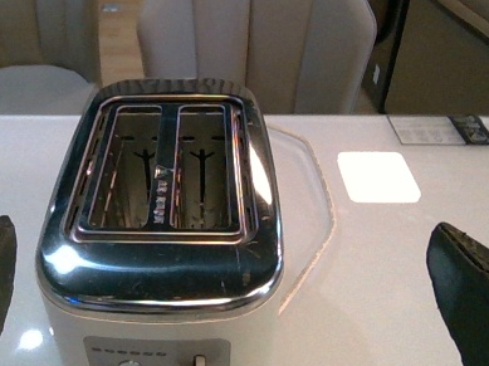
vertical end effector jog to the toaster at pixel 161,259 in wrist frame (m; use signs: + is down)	0.140
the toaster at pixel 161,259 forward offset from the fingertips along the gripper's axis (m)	0.133
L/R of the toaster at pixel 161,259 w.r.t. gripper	left
